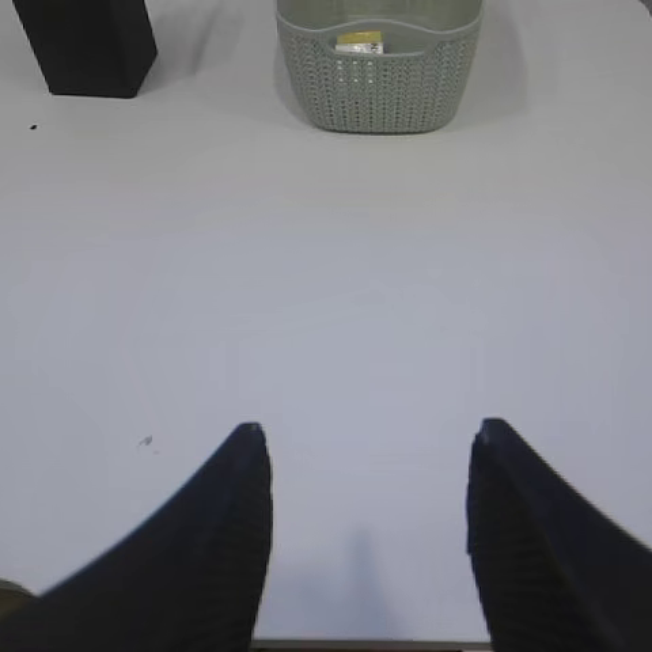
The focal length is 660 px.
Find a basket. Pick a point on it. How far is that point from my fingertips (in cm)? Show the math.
Where the fingertips would meet: at (365, 440), depth ≈ 12.1 cm
Basket: at (406, 88), depth ≈ 48.7 cm
Ahead = object depth - fingertip depth = 48.7 - 12.1 = 36.6 cm
Right of the fingertips ≈ 2.6 cm
Down from the fingertips ≈ -18.0 cm
Distance = sqrt(ahead^2 + right^2 + down^2) = sqrt(36.6^2 + 2.6^2 + (-18.0)^2) = 40.9 cm
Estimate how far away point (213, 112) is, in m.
0.55
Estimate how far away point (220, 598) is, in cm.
8.3
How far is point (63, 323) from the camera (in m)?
0.41
